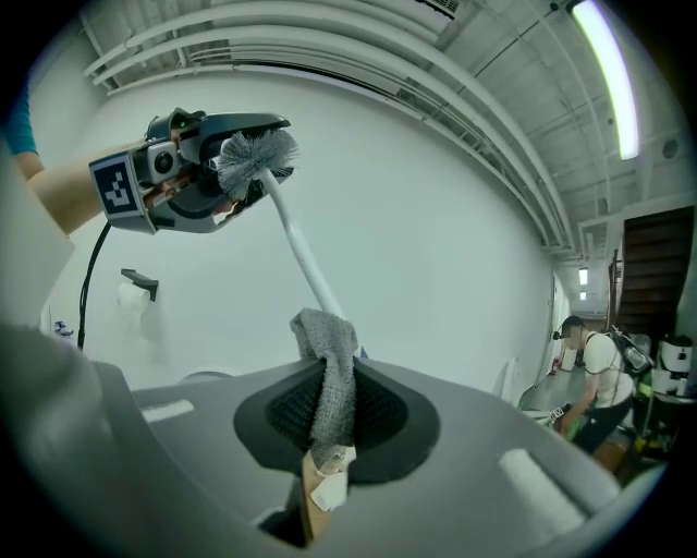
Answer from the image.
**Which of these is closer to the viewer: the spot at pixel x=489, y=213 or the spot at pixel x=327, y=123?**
the spot at pixel x=327, y=123

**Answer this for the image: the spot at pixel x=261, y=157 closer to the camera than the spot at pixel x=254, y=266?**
yes

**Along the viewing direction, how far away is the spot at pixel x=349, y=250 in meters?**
0.714 m

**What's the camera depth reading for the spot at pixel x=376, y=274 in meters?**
0.744 m

